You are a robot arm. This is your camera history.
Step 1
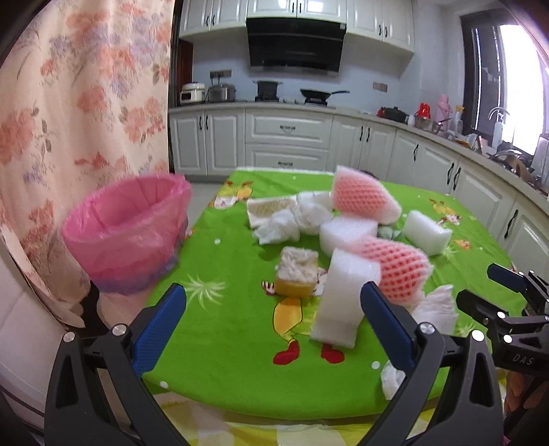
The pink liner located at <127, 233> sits 8.5 inches from the camera.
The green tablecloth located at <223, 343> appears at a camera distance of 7.7 inches.
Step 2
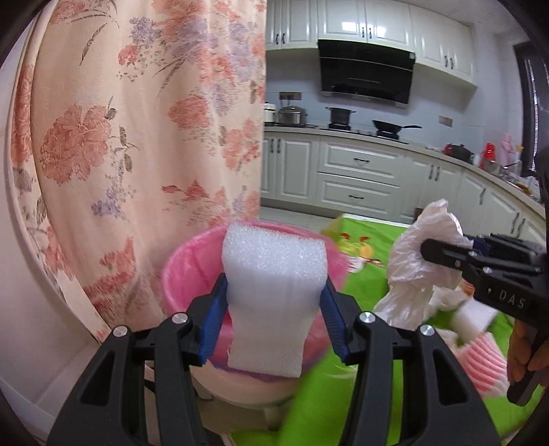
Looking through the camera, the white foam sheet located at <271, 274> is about 4.0 inches away.
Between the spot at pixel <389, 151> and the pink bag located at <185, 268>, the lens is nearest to the pink bag located at <185, 268>.
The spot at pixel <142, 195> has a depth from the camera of 12.2 inches.
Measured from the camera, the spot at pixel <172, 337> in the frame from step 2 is 2.5 inches away.
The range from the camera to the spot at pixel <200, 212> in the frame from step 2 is 16.6 inches.
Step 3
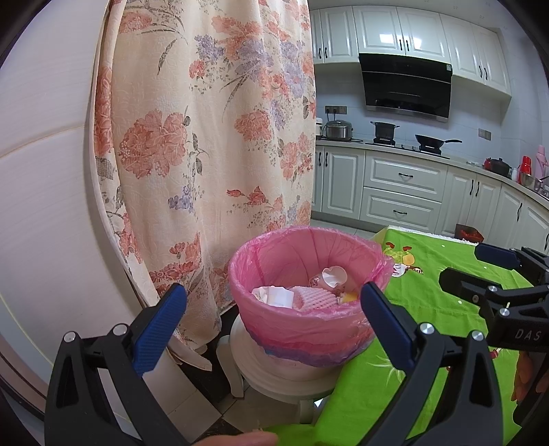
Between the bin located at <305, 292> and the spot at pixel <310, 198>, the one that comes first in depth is the bin located at <305, 292>.
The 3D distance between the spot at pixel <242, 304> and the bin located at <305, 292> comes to 5.1 inches.
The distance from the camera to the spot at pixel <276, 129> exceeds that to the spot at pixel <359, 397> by 12.7 inches.
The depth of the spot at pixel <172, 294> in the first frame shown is 3.8 inches.
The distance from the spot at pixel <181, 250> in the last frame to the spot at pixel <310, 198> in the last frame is 21.2 inches.
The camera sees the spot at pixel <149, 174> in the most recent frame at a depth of 9.5 inches.
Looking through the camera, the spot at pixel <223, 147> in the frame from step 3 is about 15.1 inches away.
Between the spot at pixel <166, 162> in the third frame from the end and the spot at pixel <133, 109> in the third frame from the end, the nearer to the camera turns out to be the spot at pixel <133, 109> in the third frame from the end.
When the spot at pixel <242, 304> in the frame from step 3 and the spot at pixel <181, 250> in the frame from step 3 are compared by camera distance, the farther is the spot at pixel <181, 250> in the frame from step 3.
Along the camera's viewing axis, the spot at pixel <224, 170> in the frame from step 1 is 75.5 inches out.
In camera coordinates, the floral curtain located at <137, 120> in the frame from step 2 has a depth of 10.0 inches.
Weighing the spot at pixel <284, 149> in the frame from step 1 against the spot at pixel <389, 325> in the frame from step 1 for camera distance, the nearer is the spot at pixel <389, 325> in the frame from step 1.
